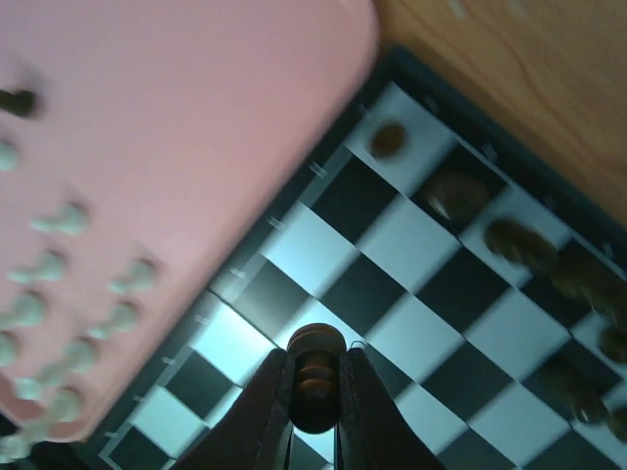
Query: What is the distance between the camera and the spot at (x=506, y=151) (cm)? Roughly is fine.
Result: Around 16 centimetres.
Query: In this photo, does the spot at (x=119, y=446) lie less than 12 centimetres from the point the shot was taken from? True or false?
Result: False.
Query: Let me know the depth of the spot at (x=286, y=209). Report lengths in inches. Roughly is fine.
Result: 7 inches from the camera.
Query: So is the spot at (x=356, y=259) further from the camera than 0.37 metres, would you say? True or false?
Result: False.
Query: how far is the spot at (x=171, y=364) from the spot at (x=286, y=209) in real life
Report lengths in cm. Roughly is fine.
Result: About 11 centimetres apart.
